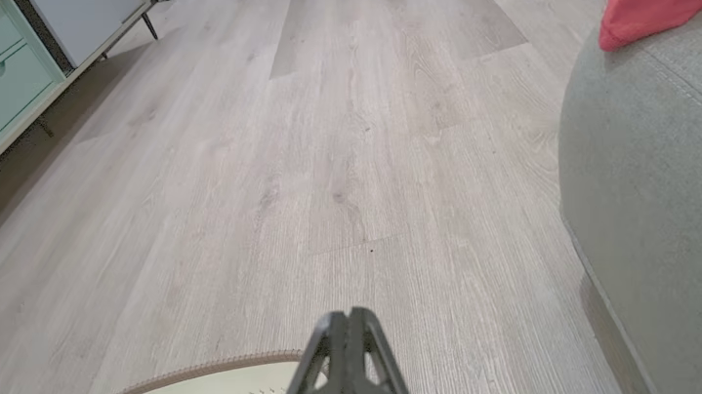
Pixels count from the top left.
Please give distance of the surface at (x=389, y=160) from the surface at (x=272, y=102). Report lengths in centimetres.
I'd say 59.8 centimetres.

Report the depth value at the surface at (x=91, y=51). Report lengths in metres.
That's 2.012 metres.

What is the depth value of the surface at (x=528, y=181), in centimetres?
It's about 83.6 centimetres away.

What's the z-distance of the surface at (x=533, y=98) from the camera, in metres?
Roughly 1.049 metres.

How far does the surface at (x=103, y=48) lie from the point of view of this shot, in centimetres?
211.4 centimetres or so.

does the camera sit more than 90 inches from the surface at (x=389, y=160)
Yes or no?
No

